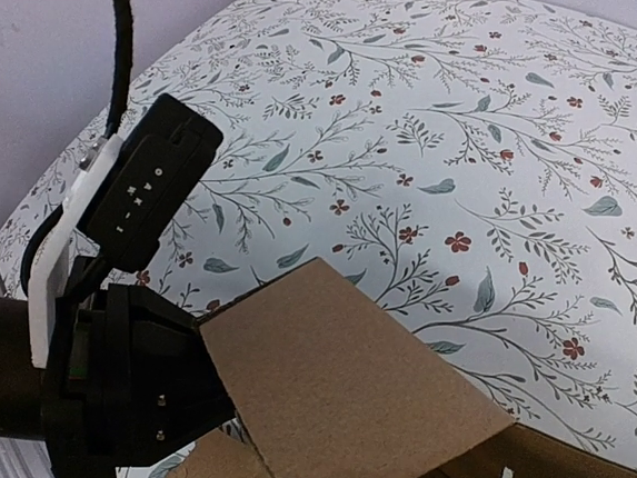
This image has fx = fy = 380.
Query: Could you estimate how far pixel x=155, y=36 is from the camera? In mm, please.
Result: around 587 mm
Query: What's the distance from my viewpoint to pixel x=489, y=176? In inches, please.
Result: around 10.6 in
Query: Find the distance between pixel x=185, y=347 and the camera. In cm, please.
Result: around 13.5 cm
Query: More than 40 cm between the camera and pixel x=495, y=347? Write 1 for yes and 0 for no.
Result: 0
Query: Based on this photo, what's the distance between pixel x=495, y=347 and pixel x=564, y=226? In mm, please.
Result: around 104 mm
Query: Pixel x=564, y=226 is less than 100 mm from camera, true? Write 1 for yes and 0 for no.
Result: 0
